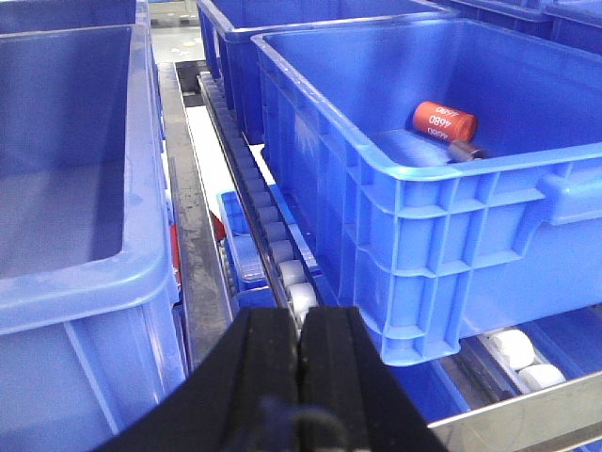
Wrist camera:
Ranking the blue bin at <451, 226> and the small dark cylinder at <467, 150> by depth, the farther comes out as the small dark cylinder.
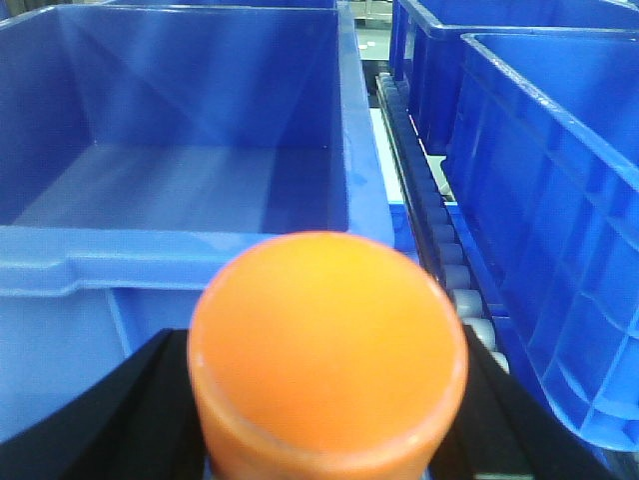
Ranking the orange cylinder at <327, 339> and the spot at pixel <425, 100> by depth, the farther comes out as the spot at pixel <425, 100>.
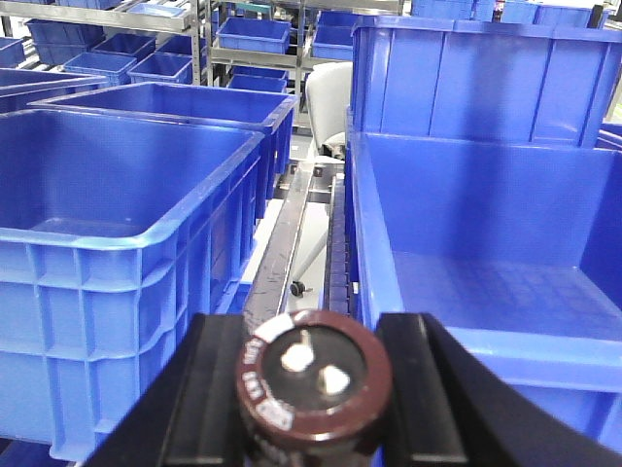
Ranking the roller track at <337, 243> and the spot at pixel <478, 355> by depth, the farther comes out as the roller track at <337, 243>.
